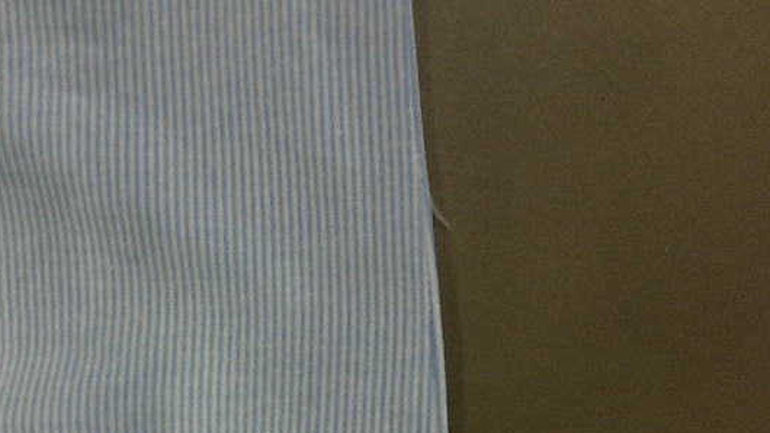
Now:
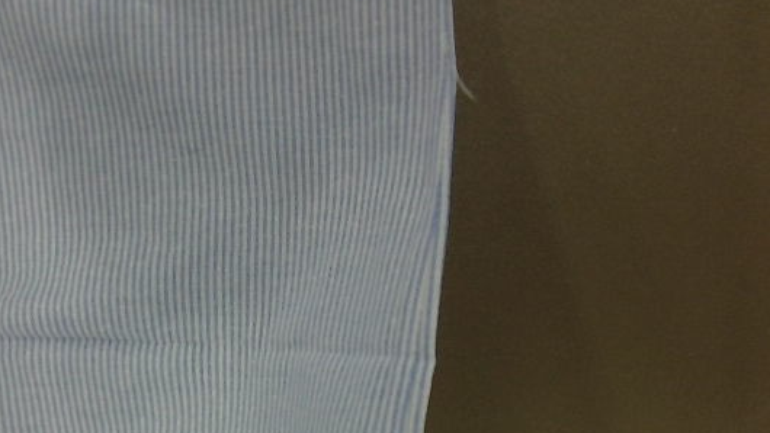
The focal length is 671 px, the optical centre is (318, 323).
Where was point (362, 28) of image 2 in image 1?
[321, 133]
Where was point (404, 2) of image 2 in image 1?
[367, 106]
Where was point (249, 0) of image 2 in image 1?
[197, 99]
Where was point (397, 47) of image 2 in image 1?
[359, 154]
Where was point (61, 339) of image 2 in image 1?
out of view
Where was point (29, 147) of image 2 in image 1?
out of view
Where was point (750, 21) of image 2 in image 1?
[744, 136]
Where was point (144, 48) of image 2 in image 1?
[80, 147]
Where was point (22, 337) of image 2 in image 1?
out of view
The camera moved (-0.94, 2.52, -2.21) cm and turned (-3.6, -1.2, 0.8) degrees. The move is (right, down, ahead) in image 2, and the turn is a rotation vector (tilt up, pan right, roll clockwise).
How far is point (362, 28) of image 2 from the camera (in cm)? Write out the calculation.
Match in image 1: (321, 133)
Lens distortion: small
With the camera's turn undone = (321, 133) rotated by (3.6, 1.2, -0.8) degrees = (332, 86)
Parallax in y = 86 - 28 = 58 px
Pixels from centre = 86 - 323 = -237 px
Depth = (focal length · move down - pixels from centre · move ahead) / parallax = (671 · 2.52 - (-237) · (-2.21)) / 58 = (1690.92 - 523.77) / 58 = 1167.15 / 58 = 20.1 cm
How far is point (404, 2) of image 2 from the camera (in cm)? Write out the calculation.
Match in image 1: (367, 106)
Lens distortion: small
With the camera's turn undone = (367, 106) rotated by (3.6, 1.2, -0.8) degrees = (379, 57)
Parallax in y = 57 - 2 = 55 px
Pixels from centre = 57 - 323 = -266 px
Depth = (focal length · move down - pixels from centre · move ahead) / parallax = (671 · 2.52 - (-266) · (-2.21)) / 55 = (1690.92 - 587.86) / 55 = 1103.06 / 55 = 20.1 cm
